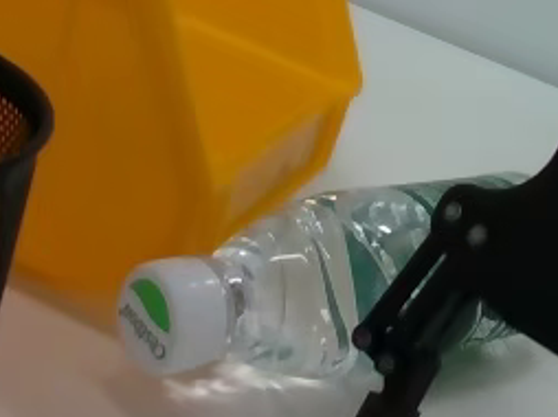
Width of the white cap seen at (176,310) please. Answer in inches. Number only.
1.3
